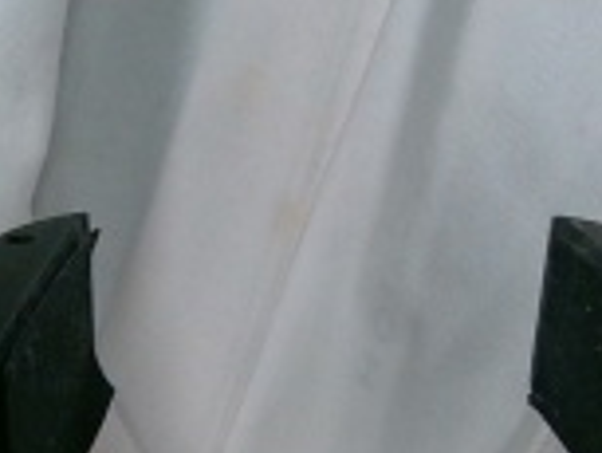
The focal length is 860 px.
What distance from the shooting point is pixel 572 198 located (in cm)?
16.9

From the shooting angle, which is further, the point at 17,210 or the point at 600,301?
the point at 17,210

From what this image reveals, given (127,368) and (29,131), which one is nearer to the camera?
(29,131)

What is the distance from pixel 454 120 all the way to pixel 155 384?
9.7cm

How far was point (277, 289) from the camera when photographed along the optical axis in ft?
0.68

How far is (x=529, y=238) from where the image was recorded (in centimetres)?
17.1

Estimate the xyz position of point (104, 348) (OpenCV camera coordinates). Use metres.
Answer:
(-0.050, 0.031, 0.213)

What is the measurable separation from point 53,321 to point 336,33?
13.3 centimetres

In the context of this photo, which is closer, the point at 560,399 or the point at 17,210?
the point at 560,399

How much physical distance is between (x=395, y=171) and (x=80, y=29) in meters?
0.09

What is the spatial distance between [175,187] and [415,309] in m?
0.07

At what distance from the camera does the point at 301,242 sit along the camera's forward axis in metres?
0.20

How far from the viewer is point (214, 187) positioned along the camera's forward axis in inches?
8.31

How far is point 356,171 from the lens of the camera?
0.20m

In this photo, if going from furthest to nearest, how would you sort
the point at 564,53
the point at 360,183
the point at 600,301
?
1. the point at 360,183
2. the point at 564,53
3. the point at 600,301

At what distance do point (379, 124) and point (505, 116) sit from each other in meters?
0.04

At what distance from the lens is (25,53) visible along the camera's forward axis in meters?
0.17

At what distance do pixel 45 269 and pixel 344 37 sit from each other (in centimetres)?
13.0

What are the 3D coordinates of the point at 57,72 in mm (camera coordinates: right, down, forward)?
(-52, -32, 181)

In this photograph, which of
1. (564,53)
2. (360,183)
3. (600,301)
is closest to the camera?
(600,301)

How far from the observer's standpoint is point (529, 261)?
17.2 centimetres

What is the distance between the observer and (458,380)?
0.18 meters

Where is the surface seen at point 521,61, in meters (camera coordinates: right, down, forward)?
(0.043, -0.032, 0.171)
